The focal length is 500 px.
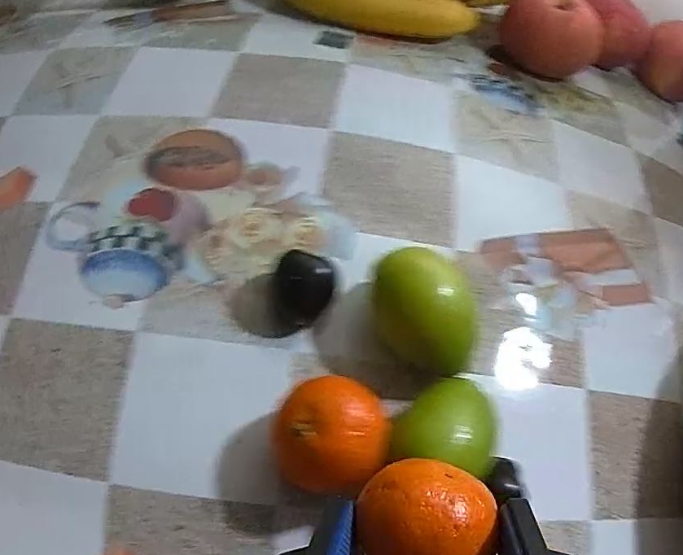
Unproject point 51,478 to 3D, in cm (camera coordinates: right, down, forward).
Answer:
(-11.8, 7.0, 16.2)

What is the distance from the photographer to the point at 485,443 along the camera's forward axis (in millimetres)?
158

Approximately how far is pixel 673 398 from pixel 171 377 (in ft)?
0.80

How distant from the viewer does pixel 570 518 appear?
0.583 feet

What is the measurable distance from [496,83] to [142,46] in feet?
0.77

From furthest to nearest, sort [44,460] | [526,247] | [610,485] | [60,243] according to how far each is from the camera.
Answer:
[526,247]
[60,243]
[610,485]
[44,460]

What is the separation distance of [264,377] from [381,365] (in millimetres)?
48

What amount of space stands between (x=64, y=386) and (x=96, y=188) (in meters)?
0.10

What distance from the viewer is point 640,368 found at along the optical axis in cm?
22.0

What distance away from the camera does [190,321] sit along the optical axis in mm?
202

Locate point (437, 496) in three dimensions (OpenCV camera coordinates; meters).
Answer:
(0.021, 0.049, 0.102)

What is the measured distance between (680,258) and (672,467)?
13.8cm

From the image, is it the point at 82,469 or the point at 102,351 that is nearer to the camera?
the point at 82,469

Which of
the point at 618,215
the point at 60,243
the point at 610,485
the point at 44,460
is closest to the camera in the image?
the point at 44,460

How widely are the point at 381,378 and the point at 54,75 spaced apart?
0.28 metres

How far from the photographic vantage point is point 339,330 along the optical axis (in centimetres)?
20.8

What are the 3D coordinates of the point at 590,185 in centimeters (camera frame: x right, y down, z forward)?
(14.9, -6.3, 27.7)

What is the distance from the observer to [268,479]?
174mm

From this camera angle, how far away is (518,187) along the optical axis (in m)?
0.26

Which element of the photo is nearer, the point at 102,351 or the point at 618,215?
the point at 102,351

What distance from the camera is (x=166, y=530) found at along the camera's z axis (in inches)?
6.26

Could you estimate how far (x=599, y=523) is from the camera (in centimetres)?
17.7

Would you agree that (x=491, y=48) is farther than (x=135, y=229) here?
Yes
